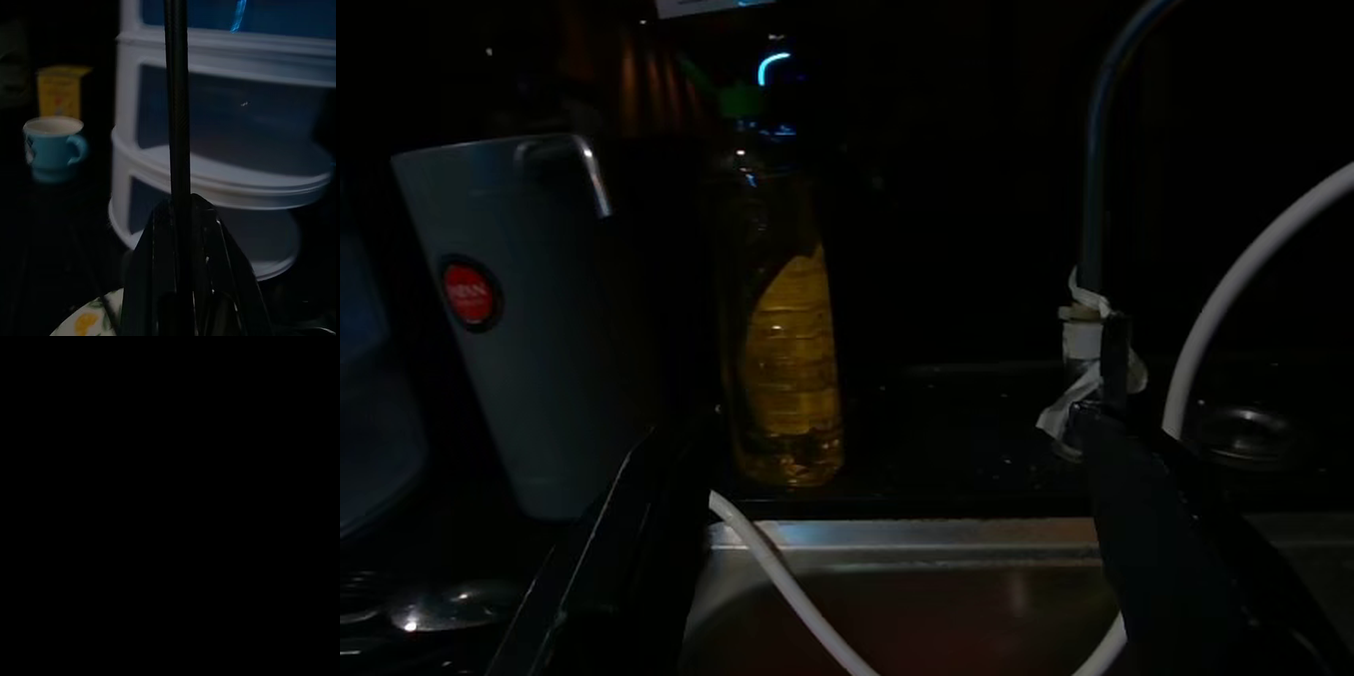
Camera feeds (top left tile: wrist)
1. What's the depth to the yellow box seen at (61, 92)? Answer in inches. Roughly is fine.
18 inches
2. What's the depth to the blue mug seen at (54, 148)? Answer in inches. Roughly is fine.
15 inches
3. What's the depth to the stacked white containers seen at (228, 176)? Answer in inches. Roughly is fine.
10 inches
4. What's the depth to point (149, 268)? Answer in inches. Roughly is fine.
3 inches
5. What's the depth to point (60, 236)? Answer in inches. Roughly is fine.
13 inches
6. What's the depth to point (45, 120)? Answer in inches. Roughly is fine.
17 inches
